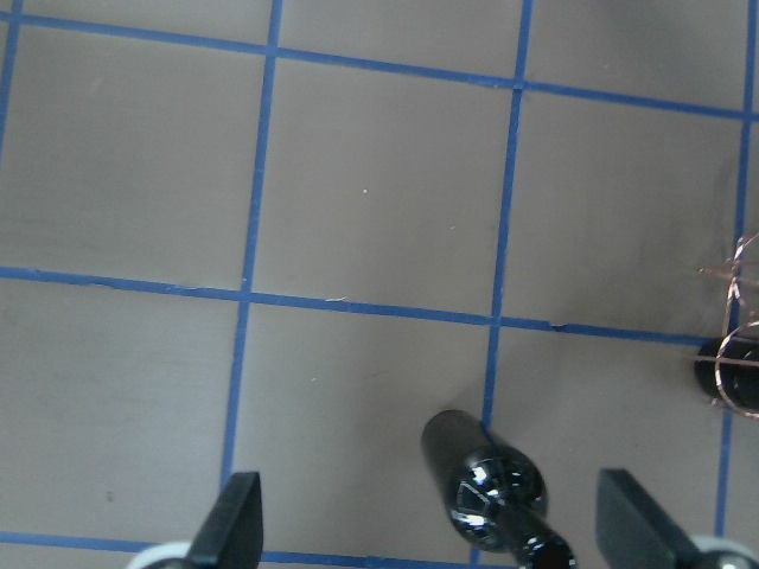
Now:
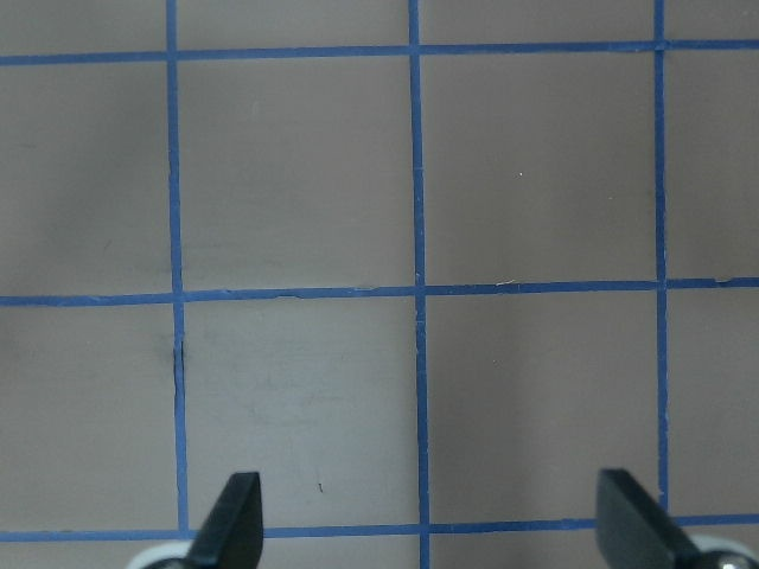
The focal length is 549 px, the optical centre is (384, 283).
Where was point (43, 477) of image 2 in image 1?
out of view
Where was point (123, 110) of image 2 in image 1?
out of view
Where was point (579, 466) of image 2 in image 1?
hidden
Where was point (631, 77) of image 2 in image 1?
[487, 110]
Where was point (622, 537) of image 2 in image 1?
on the gripper
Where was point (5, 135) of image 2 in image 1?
out of view
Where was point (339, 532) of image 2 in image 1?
hidden
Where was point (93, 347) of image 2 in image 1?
out of view
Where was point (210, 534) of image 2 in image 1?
on the gripper
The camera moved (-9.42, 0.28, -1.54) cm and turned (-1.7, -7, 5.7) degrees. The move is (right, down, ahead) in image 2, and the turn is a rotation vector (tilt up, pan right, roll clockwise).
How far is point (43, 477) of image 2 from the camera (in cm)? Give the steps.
In image 1: out of view, so can't triangulate
Depth by eye ≈ 54.3 cm
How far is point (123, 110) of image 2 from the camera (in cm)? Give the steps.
In image 1: out of view, so can't triangulate
Depth by eye ≈ 54.0 cm
